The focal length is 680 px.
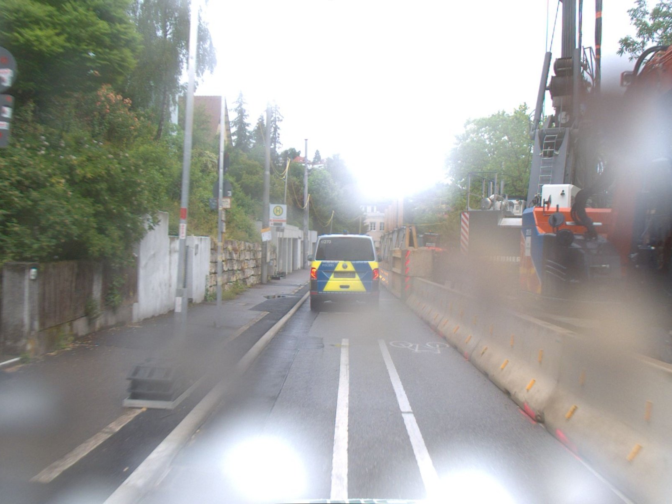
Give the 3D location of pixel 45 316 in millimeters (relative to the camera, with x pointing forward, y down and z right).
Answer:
(8337, 764, -3587)

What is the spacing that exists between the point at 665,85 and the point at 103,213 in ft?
24.9

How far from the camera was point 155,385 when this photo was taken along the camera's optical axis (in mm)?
6326

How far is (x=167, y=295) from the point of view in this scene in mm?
13929

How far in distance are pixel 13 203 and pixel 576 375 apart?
6.55 metres

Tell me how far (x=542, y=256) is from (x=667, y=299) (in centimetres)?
158

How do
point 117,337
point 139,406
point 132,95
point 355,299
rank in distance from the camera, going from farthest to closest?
point 132,95
point 355,299
point 117,337
point 139,406

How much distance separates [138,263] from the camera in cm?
1139

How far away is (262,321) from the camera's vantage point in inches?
532

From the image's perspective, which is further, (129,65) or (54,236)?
(129,65)

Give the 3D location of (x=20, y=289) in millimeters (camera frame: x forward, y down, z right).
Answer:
(7818, 412, -3656)

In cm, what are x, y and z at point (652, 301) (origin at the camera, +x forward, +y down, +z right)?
(835, 58, 388)

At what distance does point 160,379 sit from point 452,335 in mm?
6658

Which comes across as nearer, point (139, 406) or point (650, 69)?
point (139, 406)

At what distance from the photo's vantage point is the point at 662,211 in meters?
8.46

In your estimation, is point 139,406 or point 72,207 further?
point 72,207

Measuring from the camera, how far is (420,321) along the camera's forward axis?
14687mm

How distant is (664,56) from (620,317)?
2.94 meters

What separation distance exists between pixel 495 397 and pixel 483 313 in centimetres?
311

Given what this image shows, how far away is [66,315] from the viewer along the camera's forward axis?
29.5 feet

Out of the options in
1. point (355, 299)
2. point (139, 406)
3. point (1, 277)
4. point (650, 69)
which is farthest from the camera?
point (355, 299)

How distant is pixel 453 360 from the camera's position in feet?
31.5

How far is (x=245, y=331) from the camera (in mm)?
11846
